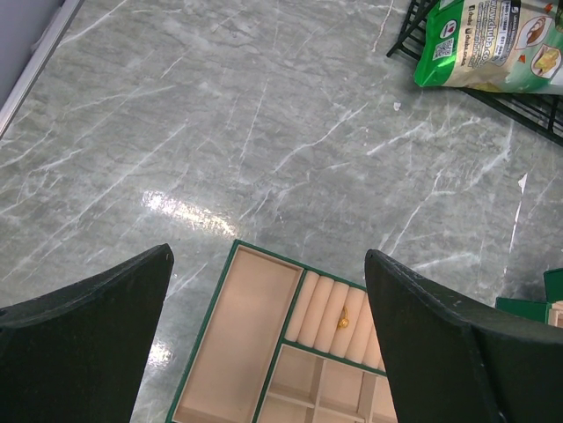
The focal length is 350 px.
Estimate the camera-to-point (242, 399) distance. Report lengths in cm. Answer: ~30.0 cm
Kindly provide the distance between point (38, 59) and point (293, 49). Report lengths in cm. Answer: ~24.0 cm
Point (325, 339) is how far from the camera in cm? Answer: ~30.2 cm
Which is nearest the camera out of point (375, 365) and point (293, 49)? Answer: point (375, 365)
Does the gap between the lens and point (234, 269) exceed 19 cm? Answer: yes
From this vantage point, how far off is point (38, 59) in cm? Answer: ~30.7 cm
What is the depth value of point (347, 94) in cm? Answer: ~36.5 cm
